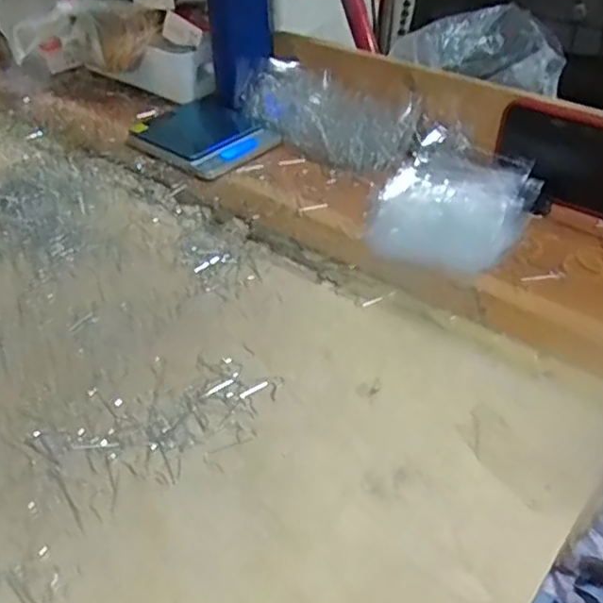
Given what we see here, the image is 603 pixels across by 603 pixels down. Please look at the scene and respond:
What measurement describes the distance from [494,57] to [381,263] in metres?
0.340

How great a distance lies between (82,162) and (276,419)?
0.382 metres

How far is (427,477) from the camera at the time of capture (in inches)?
15.73

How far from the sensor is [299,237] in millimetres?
578

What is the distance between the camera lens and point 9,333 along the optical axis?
0.496 m

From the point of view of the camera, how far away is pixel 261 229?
585mm

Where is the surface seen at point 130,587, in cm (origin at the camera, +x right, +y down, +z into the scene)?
(-8.7, 14.6, 35.0)

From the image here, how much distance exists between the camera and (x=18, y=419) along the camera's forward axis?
1.422ft

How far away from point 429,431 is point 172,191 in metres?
0.343

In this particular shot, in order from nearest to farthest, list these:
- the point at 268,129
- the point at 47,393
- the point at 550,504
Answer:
the point at 550,504 < the point at 47,393 < the point at 268,129

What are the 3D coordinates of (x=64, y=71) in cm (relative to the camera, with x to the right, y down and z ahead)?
(-29.0, -28.2, 84.0)

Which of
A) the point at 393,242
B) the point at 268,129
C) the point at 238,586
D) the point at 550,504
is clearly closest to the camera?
the point at 238,586

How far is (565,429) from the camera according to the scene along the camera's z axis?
1.404ft

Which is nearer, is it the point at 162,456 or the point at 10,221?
the point at 162,456

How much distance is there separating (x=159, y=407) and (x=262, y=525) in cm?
10.9

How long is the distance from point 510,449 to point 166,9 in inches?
22.93

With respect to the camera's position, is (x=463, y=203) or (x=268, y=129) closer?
(x=463, y=203)

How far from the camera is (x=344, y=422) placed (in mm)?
431

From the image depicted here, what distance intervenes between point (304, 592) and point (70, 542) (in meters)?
0.129

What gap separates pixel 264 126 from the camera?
2.320 ft

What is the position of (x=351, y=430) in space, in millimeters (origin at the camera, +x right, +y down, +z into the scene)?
(31, 80, 425)

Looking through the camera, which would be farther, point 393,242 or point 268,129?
point 268,129

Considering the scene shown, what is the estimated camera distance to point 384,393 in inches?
17.72
